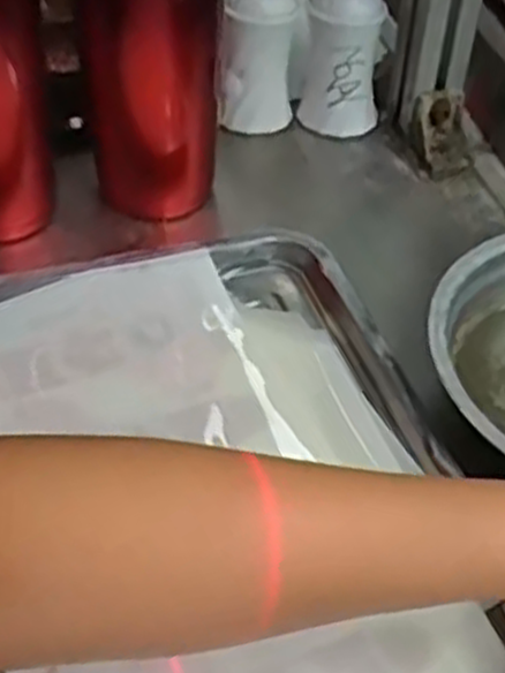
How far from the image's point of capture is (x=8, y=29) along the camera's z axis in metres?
0.537

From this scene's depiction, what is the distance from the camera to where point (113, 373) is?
1.725 feet

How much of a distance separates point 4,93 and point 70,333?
0.149 m

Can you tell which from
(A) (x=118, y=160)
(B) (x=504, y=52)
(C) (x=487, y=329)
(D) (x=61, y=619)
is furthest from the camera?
(B) (x=504, y=52)

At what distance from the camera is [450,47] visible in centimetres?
66.9

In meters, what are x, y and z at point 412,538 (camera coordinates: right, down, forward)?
(0.052, 0.066, 0.296)

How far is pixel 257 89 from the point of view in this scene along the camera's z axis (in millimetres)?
695

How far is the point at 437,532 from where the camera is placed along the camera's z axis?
296 mm

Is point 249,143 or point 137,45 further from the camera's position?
point 249,143

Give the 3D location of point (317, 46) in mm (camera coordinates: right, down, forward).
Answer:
(47, -203, 681)

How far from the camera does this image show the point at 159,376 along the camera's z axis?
0.523 m

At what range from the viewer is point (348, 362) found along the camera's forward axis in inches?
21.56

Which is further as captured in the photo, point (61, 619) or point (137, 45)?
point (137, 45)

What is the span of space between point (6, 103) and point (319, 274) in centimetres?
21.1

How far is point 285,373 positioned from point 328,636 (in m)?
0.154

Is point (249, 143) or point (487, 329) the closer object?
point (487, 329)

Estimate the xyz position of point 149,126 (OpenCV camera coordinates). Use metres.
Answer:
(-0.065, -0.132, 0.615)

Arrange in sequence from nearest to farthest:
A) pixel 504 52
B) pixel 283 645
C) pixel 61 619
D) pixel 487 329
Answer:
pixel 61 619, pixel 283 645, pixel 487 329, pixel 504 52

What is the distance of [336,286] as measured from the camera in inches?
22.54

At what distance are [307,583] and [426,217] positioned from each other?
0.433 metres

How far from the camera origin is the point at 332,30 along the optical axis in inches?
26.39

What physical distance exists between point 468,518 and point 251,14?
0.459 metres

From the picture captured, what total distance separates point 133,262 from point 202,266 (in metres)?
0.041
